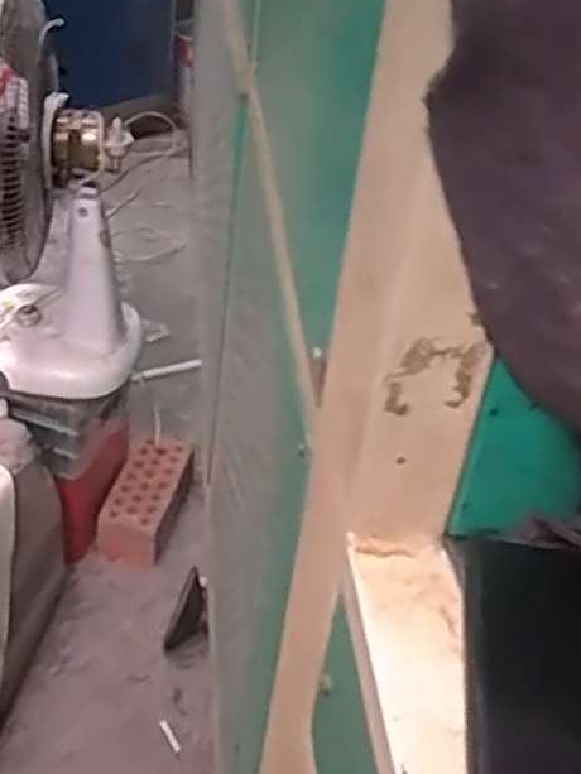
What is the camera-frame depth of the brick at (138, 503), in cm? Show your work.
Opposite edges: (170, 439), (119, 561)
Real span across the view ≈ 23.4 cm
Span in the image = √((170 − 119)² + (561 − 439)²) = 132 px
Focal length ≈ 900 px
Distance = focal length × real span ÷ span in the image = 900 × 23.4 ÷ 132 = 159.5 cm
